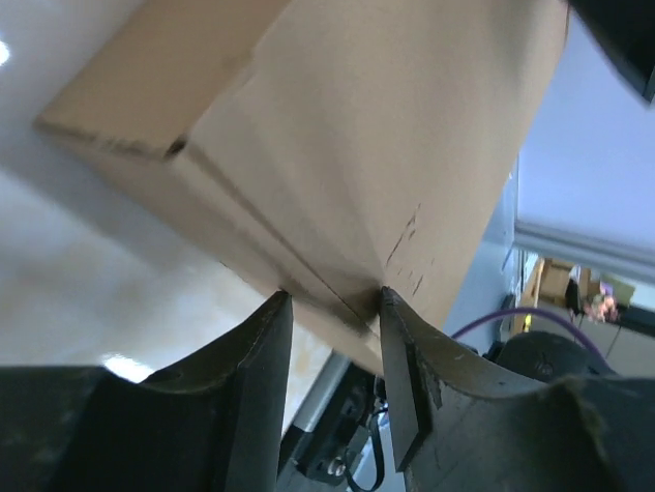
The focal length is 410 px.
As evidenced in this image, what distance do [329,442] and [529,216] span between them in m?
0.420

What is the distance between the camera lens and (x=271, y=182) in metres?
0.091

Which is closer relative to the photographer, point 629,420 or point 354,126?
point 629,420

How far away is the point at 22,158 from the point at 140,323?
0.064 meters

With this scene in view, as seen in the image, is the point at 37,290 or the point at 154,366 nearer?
the point at 37,290

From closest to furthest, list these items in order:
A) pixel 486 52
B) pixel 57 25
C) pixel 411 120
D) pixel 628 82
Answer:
pixel 57 25
pixel 411 120
pixel 486 52
pixel 628 82

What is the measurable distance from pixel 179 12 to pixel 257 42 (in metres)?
0.035

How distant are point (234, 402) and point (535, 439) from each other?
0.149 feet

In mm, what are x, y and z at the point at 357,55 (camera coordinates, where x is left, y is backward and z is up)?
(-8, -102, 48)

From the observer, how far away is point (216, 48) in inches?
3.31

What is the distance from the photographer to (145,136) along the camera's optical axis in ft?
0.251

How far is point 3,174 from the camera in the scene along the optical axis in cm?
9.8

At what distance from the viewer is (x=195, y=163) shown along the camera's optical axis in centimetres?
7.6

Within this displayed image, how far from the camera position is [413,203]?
0.146 m

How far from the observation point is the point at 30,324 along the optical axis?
11.2 cm

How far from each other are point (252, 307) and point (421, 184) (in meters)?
0.093

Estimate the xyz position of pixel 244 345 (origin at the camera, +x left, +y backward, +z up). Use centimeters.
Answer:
(1.9, -9.2, -2.3)

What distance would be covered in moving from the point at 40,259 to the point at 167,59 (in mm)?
65

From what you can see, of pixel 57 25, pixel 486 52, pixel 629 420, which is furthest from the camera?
pixel 486 52

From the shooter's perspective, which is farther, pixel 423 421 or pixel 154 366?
pixel 154 366

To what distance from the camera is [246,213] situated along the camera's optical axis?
89mm

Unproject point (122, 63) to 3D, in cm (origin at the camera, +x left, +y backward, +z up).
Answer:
(4.9, -9.7, 4.4)

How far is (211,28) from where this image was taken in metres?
0.089
